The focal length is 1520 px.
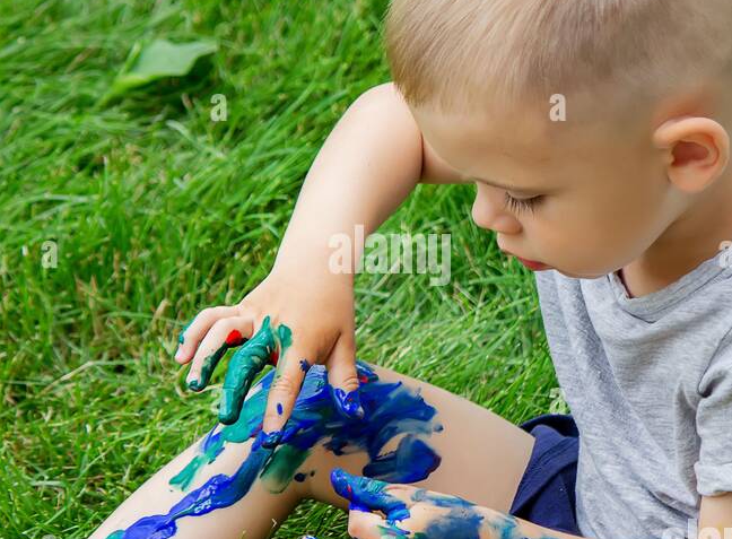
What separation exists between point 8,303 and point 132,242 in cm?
21

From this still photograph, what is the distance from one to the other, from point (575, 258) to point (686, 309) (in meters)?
0.14

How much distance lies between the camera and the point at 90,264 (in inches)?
93.4

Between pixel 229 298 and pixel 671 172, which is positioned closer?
pixel 671 172

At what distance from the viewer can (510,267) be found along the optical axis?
7.68 feet

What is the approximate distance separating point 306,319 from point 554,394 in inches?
21.6

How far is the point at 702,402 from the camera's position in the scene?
1.51 m

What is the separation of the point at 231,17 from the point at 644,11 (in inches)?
59.5

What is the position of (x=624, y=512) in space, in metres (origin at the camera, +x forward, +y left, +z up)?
(1.68, -0.29, -0.27)

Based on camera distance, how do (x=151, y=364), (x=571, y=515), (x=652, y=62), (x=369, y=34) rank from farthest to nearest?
1. (x=369, y=34)
2. (x=151, y=364)
3. (x=571, y=515)
4. (x=652, y=62)

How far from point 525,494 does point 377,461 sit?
7.3 inches

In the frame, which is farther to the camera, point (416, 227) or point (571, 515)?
point (416, 227)

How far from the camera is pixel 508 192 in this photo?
148 centimetres

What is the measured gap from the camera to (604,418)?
1702 millimetres

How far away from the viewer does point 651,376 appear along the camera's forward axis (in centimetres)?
160

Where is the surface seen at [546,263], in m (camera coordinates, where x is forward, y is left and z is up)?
(1.50, -0.18, 0.01)

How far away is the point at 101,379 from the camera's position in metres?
2.23

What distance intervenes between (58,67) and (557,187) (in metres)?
1.54

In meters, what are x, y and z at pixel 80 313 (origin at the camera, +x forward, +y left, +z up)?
(2.32, 0.44, -0.07)

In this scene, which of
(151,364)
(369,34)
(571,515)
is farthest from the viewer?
(369,34)

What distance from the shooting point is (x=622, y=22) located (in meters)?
1.37

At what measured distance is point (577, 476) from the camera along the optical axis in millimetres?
1803
